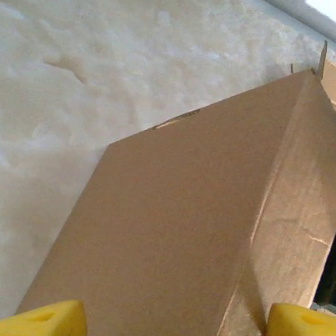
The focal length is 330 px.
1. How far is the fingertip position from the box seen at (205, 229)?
Approximately 2.8 cm.
